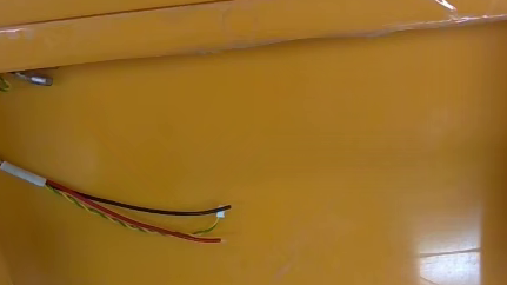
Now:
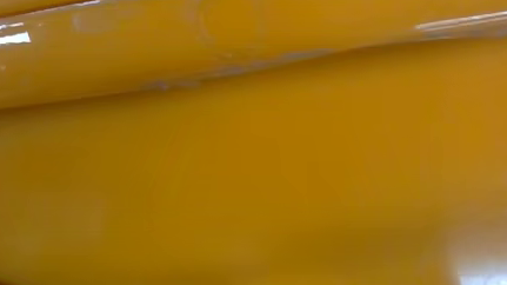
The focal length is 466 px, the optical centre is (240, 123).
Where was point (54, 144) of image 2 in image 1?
[109, 87]
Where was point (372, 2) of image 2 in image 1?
[307, 16]
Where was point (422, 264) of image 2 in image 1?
[347, 177]
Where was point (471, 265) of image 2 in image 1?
[378, 178]
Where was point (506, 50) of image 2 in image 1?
[402, 39]
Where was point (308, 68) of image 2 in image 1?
[279, 45]
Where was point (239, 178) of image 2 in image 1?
[231, 115]
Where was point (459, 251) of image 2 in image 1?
[371, 169]
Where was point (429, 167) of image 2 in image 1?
[353, 113]
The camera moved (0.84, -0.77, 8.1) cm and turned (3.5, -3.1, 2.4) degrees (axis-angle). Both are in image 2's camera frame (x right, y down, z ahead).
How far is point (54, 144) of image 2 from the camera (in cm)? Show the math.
In image 1: (109, 87)
Lens distortion: small
With the camera's turn undone = (109, 87) rotated by (-3.5, 3.1, -2.4) degrees = (135, 121)
Parallax in x = 135 - 54 = 81 px
Pixels from centre = 135 - 240 = -105 px
Depth = (focal length × move right - pixels from centre × move ahead) / parallax = (466 × 0.84 - (-105) × 8.1) / 81 = (391.44 - (-850.5)) / 81 = 1241.94 / 81 = 15.3 cm
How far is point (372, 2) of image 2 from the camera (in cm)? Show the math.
In image 1: (307, 16)
Lens distortion: small
With the camera's turn undone = (307, 16) rotated by (-3.5, 3.1, -2.4) degrees = (328, 42)
Parallax in x = 328 - 372 = -44 px
Pixels from centre = 328 - 240 = 88 px
Depth = (focal length × move right - pixels from centre × move ahead) / parallax = (466 × 0.84 - 88 × 8.1) / (-44) = (391.44 - 712.8) / (-44) = -321.36 / (-44) = 7.3 cm
